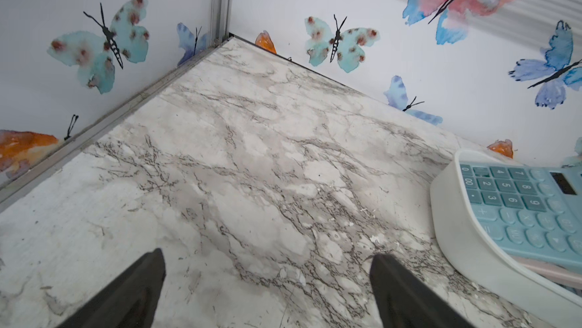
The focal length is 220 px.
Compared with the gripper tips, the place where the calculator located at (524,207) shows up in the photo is higher.
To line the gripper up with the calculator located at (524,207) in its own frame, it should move 28 cm right and 9 cm down.
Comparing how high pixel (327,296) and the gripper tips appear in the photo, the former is lower.
